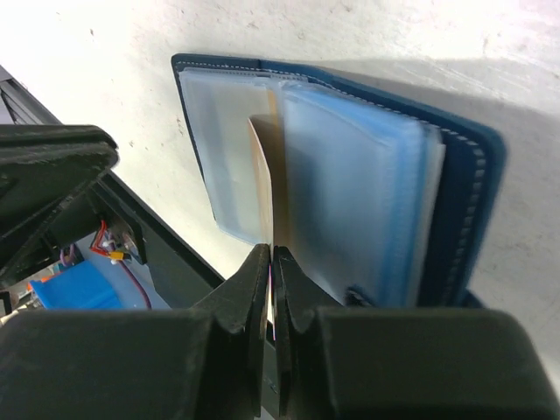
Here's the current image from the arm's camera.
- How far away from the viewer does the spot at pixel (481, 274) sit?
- around 11.3cm
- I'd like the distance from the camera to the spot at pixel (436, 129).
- around 9.2cm
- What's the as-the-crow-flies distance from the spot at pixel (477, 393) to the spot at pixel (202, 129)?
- around 17.0cm
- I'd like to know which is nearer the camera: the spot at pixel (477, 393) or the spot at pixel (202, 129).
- the spot at pixel (477, 393)
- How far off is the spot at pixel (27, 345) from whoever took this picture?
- around 3.1cm
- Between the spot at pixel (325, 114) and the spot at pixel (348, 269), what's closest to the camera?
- the spot at pixel (325, 114)
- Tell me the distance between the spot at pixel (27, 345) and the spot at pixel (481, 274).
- around 12.3cm
